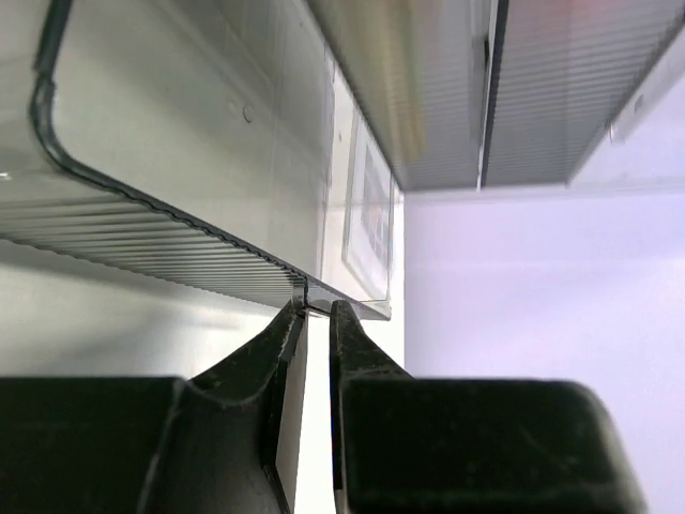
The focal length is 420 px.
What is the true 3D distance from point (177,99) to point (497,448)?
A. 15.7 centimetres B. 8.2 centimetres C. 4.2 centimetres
A.
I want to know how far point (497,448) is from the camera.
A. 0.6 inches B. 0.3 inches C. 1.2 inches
C.
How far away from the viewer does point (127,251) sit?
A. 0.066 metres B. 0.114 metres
B.
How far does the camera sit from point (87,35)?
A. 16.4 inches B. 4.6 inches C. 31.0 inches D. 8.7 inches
B.
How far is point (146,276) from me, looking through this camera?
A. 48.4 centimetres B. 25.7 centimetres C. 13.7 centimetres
C.
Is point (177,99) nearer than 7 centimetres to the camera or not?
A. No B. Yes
A.
